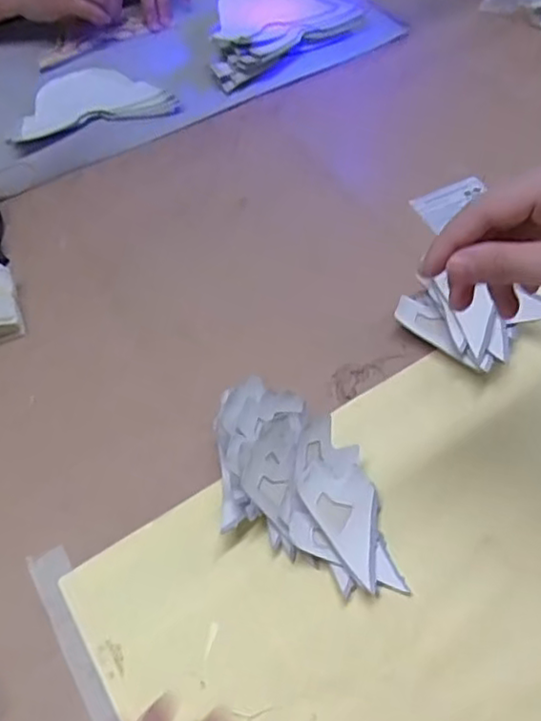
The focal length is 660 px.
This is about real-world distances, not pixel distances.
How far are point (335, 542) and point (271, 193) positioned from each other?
1.122 ft

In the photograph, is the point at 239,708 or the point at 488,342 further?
the point at 488,342

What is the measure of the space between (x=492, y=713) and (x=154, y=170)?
1.701ft

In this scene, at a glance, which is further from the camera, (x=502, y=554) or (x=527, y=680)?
(x=502, y=554)

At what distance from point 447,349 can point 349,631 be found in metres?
0.21

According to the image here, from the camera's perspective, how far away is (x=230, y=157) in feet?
2.07

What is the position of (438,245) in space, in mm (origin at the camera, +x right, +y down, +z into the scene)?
(80, -54, 309)

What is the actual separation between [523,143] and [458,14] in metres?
0.23

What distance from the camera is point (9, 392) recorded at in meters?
0.51

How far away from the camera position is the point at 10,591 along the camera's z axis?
16.63 inches

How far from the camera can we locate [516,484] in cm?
43.4

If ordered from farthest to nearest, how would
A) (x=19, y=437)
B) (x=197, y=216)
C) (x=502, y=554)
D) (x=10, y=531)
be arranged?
(x=197, y=216) > (x=19, y=437) > (x=10, y=531) > (x=502, y=554)

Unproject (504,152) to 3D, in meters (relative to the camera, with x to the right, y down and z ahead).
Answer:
(0.239, -0.212, 0.660)

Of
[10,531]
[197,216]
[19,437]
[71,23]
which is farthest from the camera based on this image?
[71,23]

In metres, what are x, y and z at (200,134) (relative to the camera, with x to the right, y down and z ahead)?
(-0.065, -0.216, 0.650)

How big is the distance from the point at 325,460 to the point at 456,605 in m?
0.12

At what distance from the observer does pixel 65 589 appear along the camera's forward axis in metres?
0.42

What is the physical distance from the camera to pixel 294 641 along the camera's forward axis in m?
0.39

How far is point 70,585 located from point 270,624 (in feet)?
0.42

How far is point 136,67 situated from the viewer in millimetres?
746

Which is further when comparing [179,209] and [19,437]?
[179,209]

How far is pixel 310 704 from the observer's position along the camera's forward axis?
36.8cm

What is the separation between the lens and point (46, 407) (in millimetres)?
505
